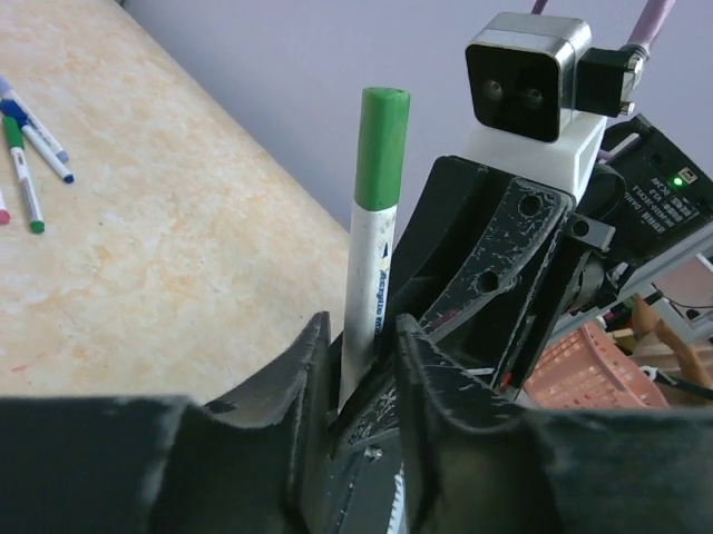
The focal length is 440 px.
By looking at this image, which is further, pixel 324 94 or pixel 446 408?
pixel 324 94

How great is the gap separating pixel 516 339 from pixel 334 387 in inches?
3.17

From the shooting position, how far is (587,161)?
17.6cm

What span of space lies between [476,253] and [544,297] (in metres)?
0.046

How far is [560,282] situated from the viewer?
0.182 meters

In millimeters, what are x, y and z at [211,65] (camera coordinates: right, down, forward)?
(-282, -379, 806)

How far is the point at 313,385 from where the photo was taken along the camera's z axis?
0.095m

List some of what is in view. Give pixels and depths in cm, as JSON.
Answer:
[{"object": "green cap", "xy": [382, 139], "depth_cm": 10.8}]

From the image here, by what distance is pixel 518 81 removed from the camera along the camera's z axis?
16.8 cm

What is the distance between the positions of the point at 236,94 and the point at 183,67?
116mm

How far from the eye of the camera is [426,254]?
17.3 centimetres

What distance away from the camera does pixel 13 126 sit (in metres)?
0.424

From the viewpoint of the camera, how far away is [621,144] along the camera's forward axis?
0.743 feet

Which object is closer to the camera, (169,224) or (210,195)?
(169,224)

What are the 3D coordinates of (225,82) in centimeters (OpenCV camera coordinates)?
(-25.7, -34.7, 81.2)

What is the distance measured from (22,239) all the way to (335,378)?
363 millimetres

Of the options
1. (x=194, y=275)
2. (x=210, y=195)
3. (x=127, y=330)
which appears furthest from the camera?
(x=210, y=195)

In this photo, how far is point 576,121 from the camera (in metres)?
0.175
